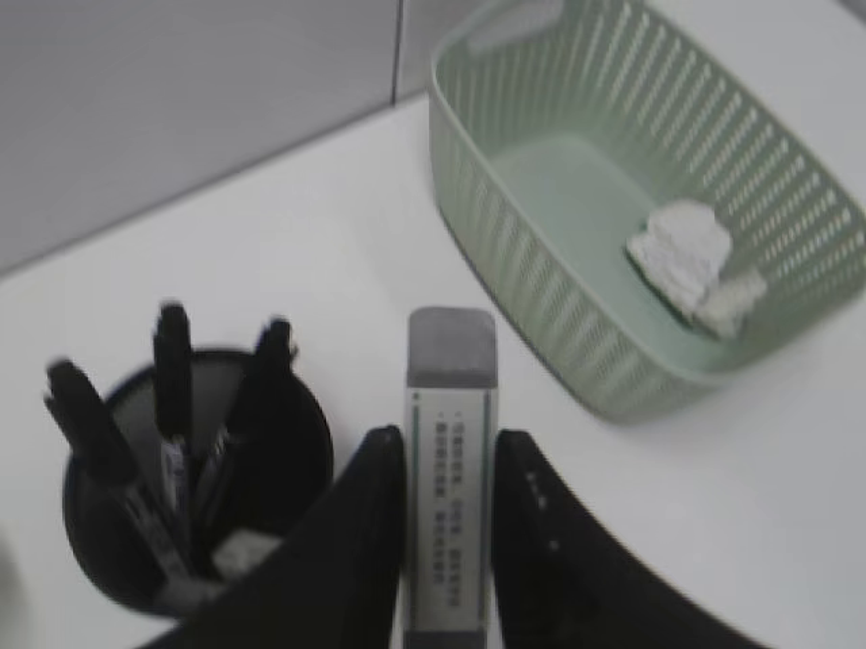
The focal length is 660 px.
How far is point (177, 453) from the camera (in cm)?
22.8
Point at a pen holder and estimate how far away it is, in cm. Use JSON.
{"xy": [284, 469], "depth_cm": 23.7}
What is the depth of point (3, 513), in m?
0.291
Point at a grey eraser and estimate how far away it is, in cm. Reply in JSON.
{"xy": [452, 341], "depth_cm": 11.3}
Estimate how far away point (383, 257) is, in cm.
37.9
